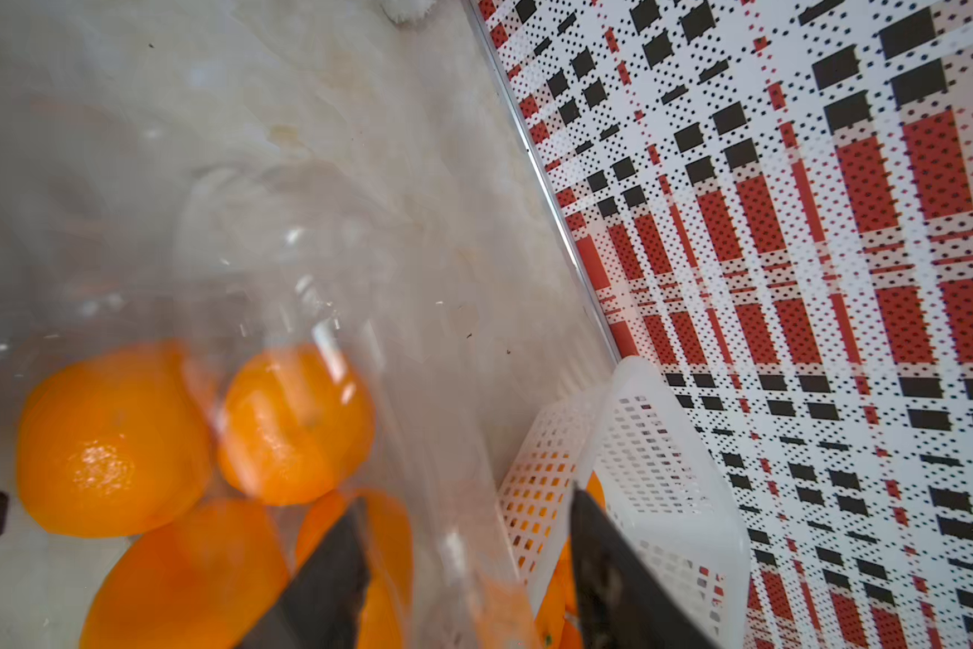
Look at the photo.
Prompt: can u tell if the white basket at pixel 671,508 is left or right of gripper
Response: Right

Prompt: Estimate the left/right move needed to align the gripper with the orange at pixel 114,469. [millimeters]
Response: 128 mm to the left

Prompt: How far ahead, along the approach direction, is the white basket at pixel 671,508 from the gripper fingers, in millimeters?
Response: 196 mm

Prompt: Suppose you drive the end effector forward by 20 mm. Would you still come up short of the orange at pixel 114,469? Yes or no?
Response: Yes

